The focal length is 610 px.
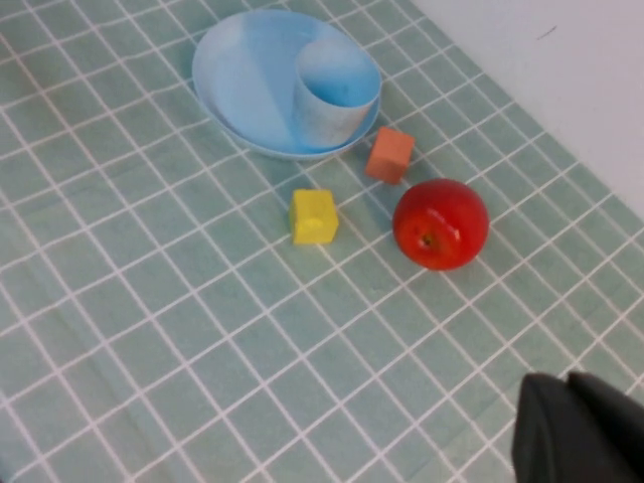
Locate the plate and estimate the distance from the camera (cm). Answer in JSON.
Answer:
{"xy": [240, 71], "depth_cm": 61.7}

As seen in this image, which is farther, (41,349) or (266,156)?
(266,156)

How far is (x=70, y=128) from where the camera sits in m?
0.55

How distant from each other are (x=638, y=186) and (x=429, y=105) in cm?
22.9

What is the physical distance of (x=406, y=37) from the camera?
2.257ft

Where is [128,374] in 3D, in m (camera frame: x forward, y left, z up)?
(0.459, 0.139, -0.095)

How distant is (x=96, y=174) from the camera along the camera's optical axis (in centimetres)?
53.0

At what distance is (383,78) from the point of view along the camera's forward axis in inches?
25.89

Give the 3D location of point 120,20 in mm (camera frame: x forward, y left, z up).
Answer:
(610, 192, 227)

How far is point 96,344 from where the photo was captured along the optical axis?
1.523 ft

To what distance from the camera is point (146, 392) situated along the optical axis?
45.5 centimetres

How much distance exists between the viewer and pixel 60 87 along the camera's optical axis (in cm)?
56.3

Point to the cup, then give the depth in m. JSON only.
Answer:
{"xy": [331, 91], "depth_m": 0.589}

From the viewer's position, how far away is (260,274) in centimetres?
51.7

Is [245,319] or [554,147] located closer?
[245,319]

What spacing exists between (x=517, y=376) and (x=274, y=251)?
0.24 meters

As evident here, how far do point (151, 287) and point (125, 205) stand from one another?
79 millimetres

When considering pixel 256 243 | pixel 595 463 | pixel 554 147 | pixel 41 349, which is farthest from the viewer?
pixel 554 147

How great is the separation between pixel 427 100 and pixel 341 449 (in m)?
0.38
